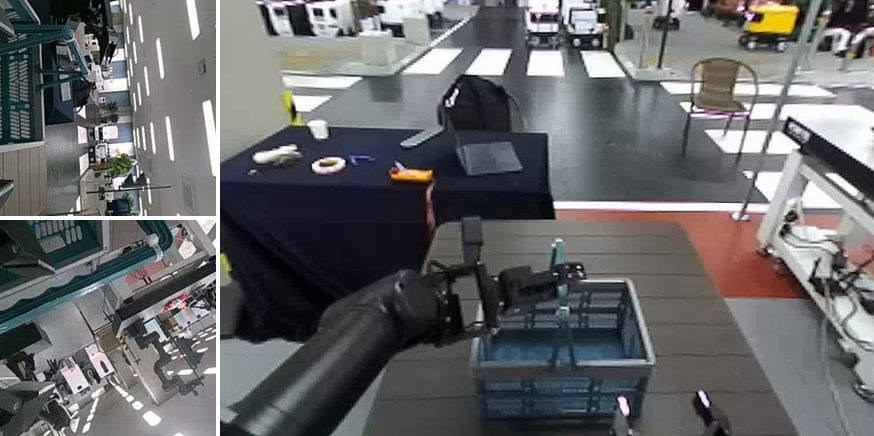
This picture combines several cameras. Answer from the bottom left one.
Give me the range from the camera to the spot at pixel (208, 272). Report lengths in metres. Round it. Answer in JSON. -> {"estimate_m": 1.5}
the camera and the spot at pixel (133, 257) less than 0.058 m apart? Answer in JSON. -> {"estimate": false}
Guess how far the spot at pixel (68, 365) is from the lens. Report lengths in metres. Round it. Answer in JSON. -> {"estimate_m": 6.0}
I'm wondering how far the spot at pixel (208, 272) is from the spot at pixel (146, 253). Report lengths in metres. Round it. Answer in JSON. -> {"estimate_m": 1.7}
